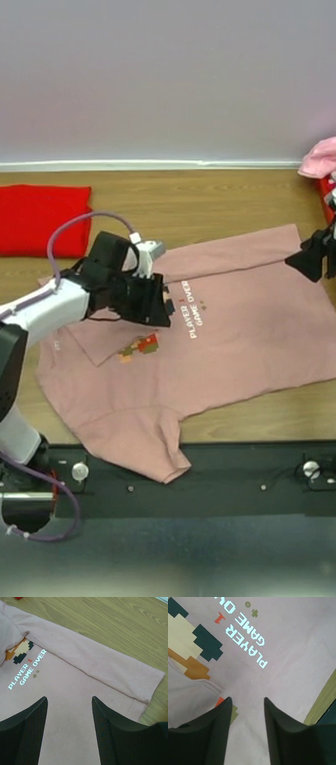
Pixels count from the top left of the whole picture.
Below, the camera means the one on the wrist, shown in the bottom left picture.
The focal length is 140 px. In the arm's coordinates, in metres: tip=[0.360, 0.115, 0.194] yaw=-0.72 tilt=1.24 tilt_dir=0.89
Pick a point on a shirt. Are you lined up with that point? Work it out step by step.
Shirt: pixel (77, 685)
Where the gripper would land, going straight down: (81, 717)
Offset right in the picture ≈ -0.008 m
Offset up in the picture ≈ 0.080 m
Picture right, in the arm's axes = (cos(yaw), sin(yaw)) = (cos(-0.72), sin(-0.72)) = (0.752, -0.659)
Picture up, in the arm's axes = (-sin(yaw), cos(yaw)) = (0.659, 0.752)
Move = offset right × picture right + offset up × picture up = -0.008 × (0.752, -0.659) + 0.080 × (0.659, 0.752) = (0.047, 0.065) m
New position = tip + move = (0.360, 0.115) + (0.047, 0.065) = (0.407, 0.180) m
Length of the move = √(0.047² + 0.065²) = 0.080 m
Lined up (within 0.02 m)? 0.080 ≥ 0.02, so no
